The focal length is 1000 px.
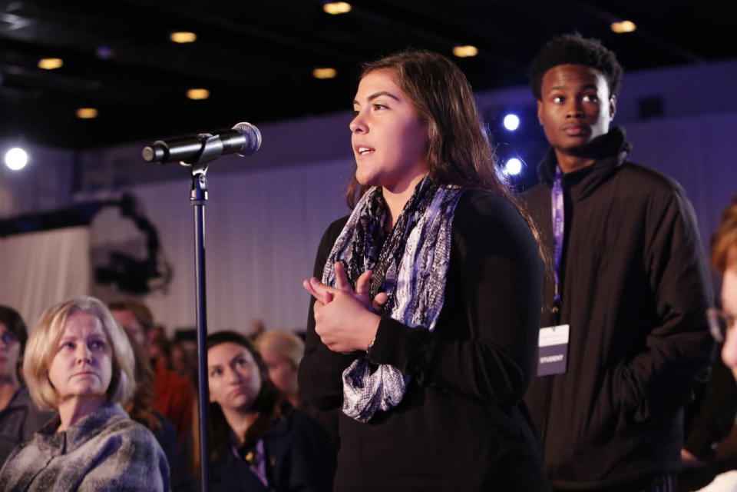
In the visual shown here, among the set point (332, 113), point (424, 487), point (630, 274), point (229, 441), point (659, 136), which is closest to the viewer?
point (424, 487)

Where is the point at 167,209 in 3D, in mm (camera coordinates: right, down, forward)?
(-2216, -403, 11008)

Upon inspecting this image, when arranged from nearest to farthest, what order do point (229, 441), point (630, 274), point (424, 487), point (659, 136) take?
point (424, 487) < point (630, 274) < point (229, 441) < point (659, 136)

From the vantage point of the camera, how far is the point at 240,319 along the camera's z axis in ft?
34.6

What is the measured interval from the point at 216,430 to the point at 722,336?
2.62 m

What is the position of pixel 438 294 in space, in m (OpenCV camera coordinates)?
(0.12, 0.08, 1.67)

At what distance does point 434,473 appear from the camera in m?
1.63

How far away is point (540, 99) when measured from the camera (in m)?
2.85

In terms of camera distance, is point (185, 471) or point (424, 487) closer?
point (424, 487)

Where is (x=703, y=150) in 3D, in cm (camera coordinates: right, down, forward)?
(277, -79, 824)

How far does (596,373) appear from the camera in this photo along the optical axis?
95.5 inches

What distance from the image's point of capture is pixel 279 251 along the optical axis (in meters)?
10.3

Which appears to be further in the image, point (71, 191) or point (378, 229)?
point (71, 191)

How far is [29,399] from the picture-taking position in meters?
3.67

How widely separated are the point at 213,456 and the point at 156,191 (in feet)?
25.8

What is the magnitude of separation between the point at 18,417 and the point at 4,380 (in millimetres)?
244

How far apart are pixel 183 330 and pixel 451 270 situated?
941cm

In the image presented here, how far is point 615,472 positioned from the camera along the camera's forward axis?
2371 millimetres

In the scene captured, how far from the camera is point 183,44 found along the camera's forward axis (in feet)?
27.0

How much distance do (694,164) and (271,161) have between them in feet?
15.8

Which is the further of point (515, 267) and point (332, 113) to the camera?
point (332, 113)

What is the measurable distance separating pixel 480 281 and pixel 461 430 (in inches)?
9.8

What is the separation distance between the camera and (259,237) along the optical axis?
10.5 m
